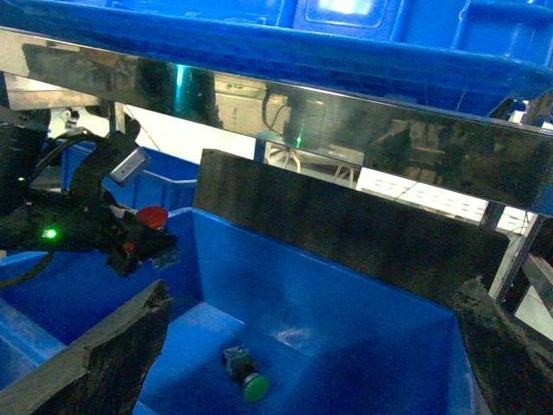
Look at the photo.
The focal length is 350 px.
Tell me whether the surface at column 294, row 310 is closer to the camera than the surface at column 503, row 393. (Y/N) N
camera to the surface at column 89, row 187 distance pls Depth: 33.3 centimetres.
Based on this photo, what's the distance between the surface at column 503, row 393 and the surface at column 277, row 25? About 19.9 centimetres apart.
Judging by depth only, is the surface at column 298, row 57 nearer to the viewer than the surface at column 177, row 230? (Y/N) Y
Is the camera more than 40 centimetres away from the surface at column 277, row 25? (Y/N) N
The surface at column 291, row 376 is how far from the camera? About 51.0 centimetres.
